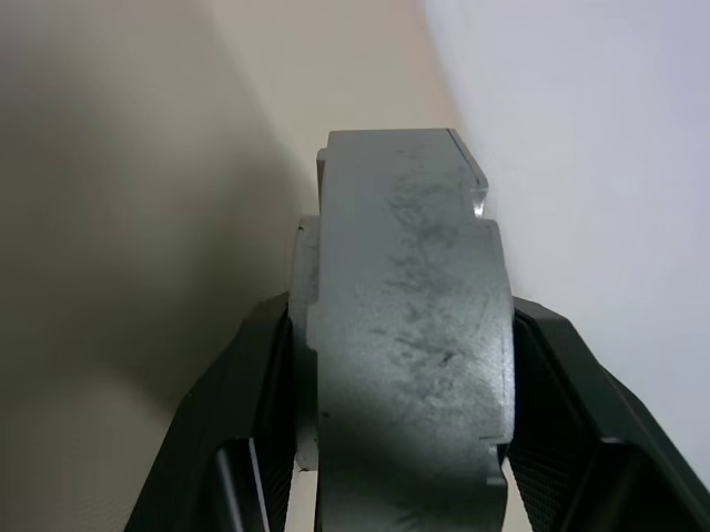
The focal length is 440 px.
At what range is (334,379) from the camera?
0.063 metres

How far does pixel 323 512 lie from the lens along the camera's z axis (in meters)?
0.064

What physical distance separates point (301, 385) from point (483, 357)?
3.0 centimetres

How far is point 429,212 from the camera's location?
0.243ft

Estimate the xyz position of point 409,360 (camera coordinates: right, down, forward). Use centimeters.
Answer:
(0.8, 1.4, 6.4)

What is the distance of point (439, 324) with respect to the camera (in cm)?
6.5

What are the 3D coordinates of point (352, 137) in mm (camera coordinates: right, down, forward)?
(-1, -27, 91)

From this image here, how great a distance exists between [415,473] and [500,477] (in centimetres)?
1.3

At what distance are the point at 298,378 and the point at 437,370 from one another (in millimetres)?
24

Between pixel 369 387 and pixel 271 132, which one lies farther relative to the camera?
pixel 271 132

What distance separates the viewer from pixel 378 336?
6.4 cm

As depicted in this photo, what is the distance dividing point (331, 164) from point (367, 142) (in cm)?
1.1

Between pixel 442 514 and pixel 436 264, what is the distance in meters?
0.037

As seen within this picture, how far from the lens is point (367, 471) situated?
2.44 inches

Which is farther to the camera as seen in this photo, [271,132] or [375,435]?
[271,132]

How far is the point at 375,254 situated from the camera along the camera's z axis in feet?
0.228

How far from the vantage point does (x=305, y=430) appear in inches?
2.96

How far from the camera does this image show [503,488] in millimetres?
63

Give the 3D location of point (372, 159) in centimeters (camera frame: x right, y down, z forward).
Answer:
(0.3, -2.1, 8.4)

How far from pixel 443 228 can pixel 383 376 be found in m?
0.026
